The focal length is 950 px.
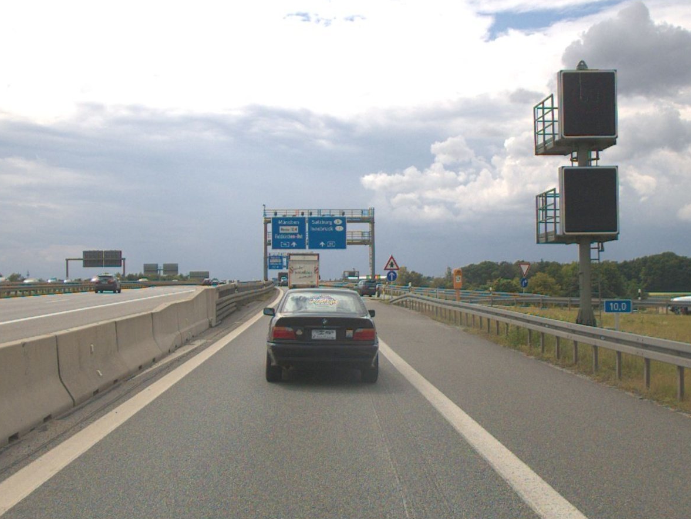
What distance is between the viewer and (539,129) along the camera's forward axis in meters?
25.5

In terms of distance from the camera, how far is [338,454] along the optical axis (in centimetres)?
829

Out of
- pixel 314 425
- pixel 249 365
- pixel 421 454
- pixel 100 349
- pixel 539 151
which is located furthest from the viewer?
pixel 539 151

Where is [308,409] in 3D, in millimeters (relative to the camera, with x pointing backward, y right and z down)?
(-11091, -437, 1671)

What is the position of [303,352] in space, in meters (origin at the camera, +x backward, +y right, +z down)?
(-12.62, -0.56, 1.19)

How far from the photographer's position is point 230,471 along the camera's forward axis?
7459mm

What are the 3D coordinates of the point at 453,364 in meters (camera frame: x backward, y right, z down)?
(-17.22, 1.96, 1.82)

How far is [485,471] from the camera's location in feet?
25.1

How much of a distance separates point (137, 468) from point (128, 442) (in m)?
1.27

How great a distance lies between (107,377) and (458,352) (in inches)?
362

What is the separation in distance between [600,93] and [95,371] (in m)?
15.5

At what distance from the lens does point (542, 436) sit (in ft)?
30.7

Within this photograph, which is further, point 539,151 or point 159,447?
point 539,151

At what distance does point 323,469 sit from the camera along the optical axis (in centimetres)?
753

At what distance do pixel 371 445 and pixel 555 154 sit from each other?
18.2 meters

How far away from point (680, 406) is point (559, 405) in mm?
1732

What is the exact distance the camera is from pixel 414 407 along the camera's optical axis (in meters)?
11.4

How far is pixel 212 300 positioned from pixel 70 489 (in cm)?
2239

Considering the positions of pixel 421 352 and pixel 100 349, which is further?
pixel 421 352

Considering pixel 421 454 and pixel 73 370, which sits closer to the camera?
pixel 421 454

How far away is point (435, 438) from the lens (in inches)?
358

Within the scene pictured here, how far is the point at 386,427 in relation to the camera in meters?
9.89

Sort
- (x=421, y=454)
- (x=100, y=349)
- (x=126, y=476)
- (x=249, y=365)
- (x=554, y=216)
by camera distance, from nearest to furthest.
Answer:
(x=126, y=476) < (x=421, y=454) < (x=100, y=349) < (x=249, y=365) < (x=554, y=216)
